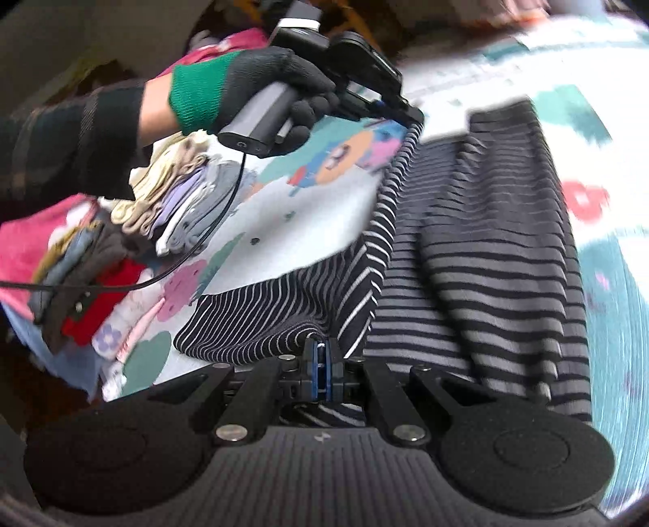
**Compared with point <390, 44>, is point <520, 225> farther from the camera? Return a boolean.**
False

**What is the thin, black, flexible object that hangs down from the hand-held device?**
A cable.

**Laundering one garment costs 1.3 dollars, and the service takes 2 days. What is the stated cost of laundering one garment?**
1.3 dollars.

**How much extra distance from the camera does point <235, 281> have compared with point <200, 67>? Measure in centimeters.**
22 centimetres

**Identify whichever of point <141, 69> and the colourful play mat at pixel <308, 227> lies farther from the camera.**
Point <141, 69>

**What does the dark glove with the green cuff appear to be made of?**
The glove appears to be made of knitted fabric with a dark coating over the fingers.

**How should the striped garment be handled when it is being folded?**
Grip it gently and smooth out creases.

